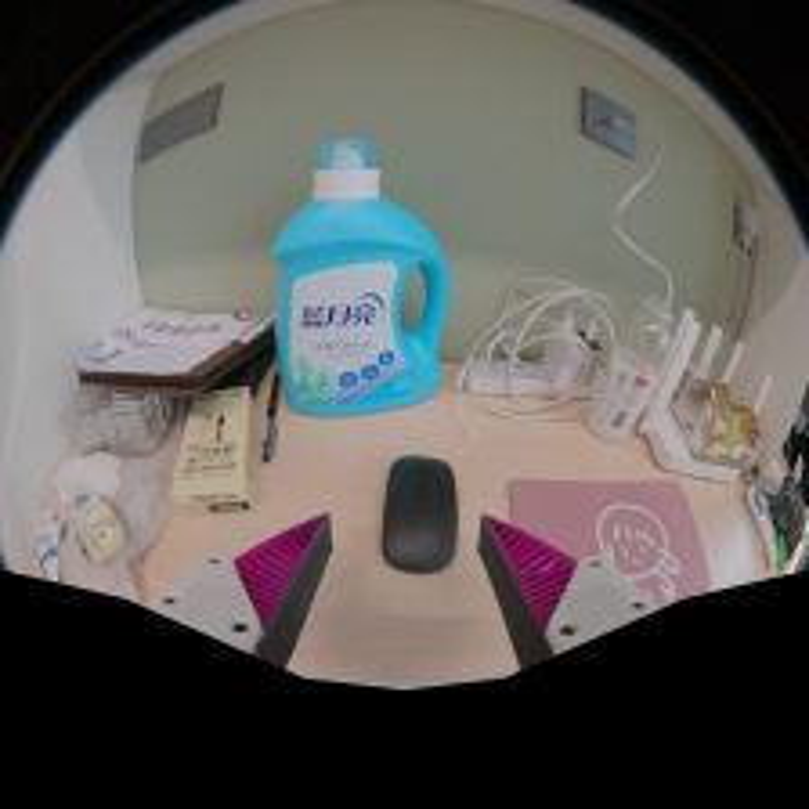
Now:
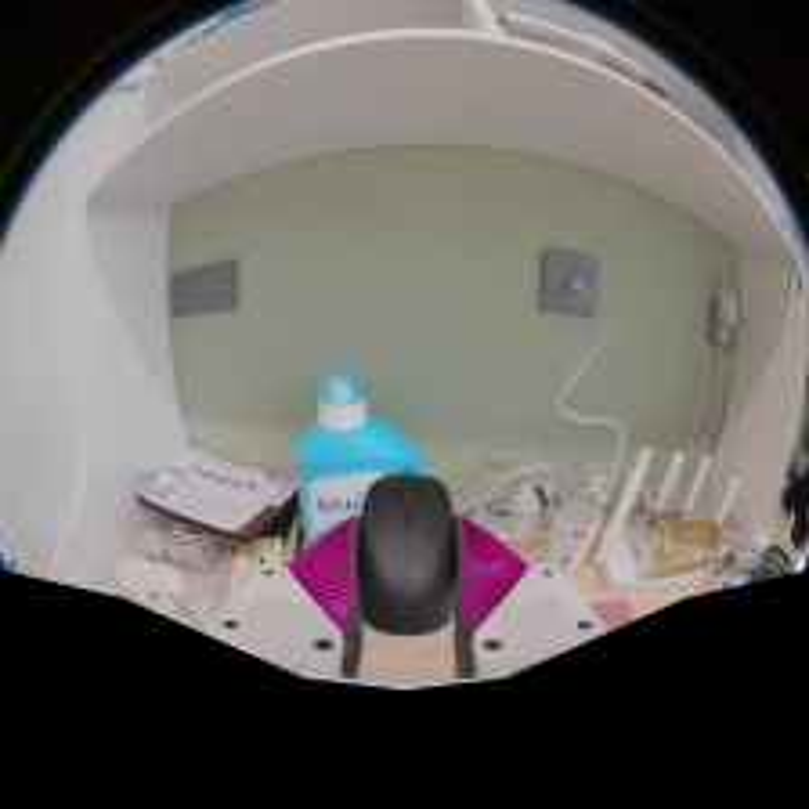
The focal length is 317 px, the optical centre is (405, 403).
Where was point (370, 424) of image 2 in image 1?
[383, 203]
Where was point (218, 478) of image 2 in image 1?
[173, 329]
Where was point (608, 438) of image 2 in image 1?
[647, 291]
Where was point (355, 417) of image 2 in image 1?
[366, 187]
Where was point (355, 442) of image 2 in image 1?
[363, 222]
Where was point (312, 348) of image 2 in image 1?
[303, 147]
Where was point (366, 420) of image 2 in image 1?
[379, 198]
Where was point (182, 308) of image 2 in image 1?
[151, 150]
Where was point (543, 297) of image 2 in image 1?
[584, 125]
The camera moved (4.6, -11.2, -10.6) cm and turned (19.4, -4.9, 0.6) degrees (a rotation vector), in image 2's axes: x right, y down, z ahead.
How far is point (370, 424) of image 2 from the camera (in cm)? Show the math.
In image 1: (383, 203)
Lens distortion: too large to triangulate
Estimated depth ≈ 38.8 cm
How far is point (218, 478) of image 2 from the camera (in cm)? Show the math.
In image 1: (173, 329)
Lens distortion: too large to triangulate
Estimated depth ≈ 49.5 cm
